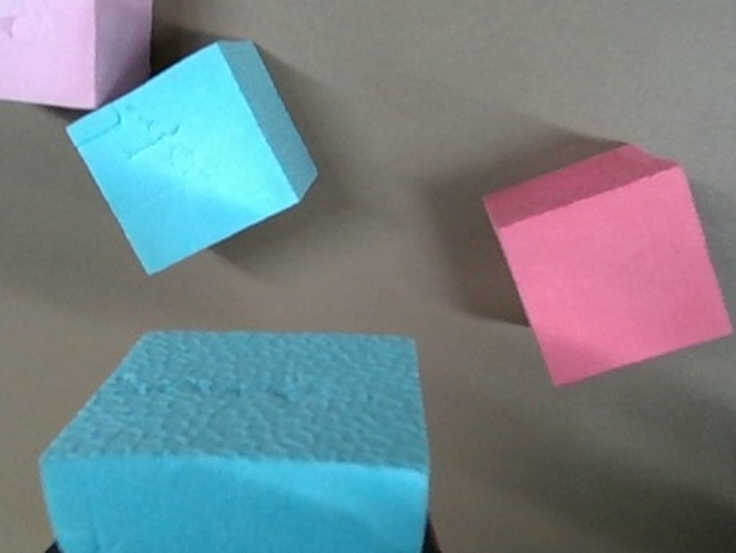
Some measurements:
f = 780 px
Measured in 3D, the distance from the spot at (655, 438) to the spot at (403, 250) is 13 cm.
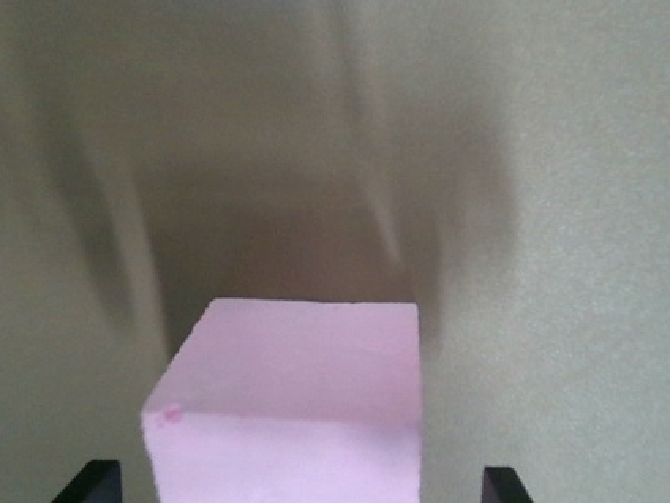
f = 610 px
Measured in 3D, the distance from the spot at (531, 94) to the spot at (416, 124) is 3 cm.
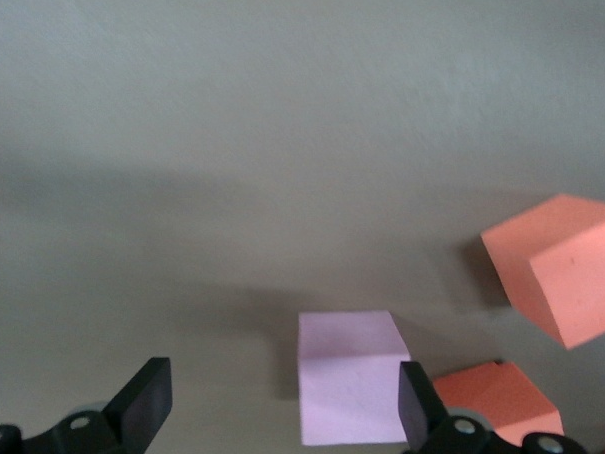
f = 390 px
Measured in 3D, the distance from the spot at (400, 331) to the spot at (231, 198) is 15 cm.
